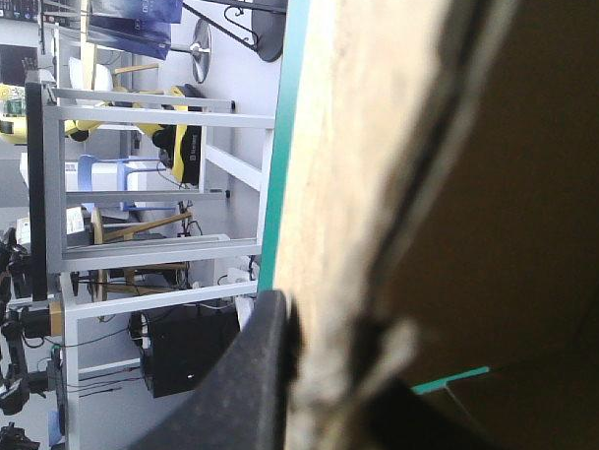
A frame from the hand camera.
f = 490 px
(1) What is the distance between the camera and the surface at 180,319, in metres? A rough figure will do.
Solution: 2.5
(2) Which is nearest the camera out of the surface at 148,183 and the surface at 194,356?
Solution: surface at 194,356
(3) What's the depth to the surface at 288,316, in metres? A rough figure will do.
Solution: 0.1
(4) For this image, determine the depth of the surface at 217,316. (in metres) A rough figure will do.
Solution: 2.6
(5) depth of the surface at 195,354
(in metres) A rough figure will do.
Solution: 2.6
(6) Would you say the surface at 240,437 sits under 0.09 m away from the camera?
Solution: Yep.
(7) Using depth, how far is the surface at 217,316 from the surface at 195,354, in metres? A rough figure will do.
Solution: 0.2
